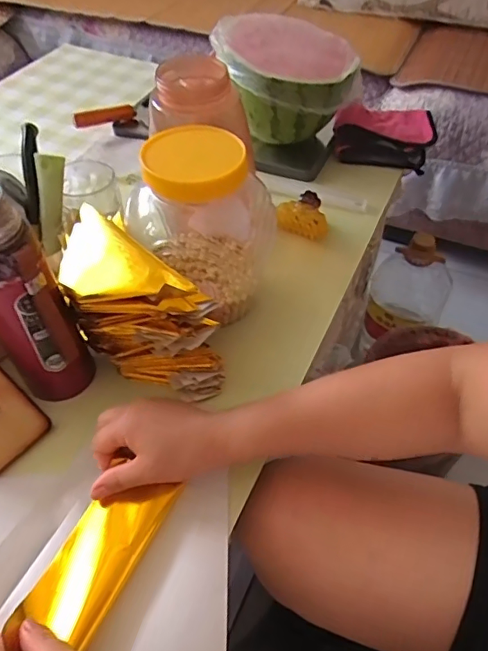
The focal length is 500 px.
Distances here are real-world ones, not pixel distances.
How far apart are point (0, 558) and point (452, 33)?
1.467 m

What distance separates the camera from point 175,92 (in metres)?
0.548

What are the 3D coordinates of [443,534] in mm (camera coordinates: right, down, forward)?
(180, 189, 430)

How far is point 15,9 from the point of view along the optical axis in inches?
56.68

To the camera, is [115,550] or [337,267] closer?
[115,550]

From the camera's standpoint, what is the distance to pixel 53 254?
54.1 centimetres

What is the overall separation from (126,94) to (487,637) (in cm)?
99.9

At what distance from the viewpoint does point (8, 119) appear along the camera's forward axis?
0.894m

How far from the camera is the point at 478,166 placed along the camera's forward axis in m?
1.120

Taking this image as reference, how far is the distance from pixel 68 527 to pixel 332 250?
0.438 metres

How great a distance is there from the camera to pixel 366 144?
0.802 m

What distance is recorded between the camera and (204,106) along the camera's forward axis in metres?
0.555

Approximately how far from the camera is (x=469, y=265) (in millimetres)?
1321

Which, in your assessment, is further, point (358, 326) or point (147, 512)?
point (358, 326)

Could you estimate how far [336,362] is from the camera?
0.940 meters

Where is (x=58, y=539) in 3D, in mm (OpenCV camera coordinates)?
(-154, 180, 424)

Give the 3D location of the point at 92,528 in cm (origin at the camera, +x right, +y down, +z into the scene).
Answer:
(-12.6, 17.2, 42.5)

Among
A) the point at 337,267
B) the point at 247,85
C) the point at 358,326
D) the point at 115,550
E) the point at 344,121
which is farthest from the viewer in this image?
the point at 358,326

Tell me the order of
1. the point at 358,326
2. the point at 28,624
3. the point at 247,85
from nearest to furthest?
the point at 28,624 < the point at 247,85 < the point at 358,326

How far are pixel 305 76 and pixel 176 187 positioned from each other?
368 millimetres

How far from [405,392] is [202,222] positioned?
342 mm

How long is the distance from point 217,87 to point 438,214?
83.9 centimetres
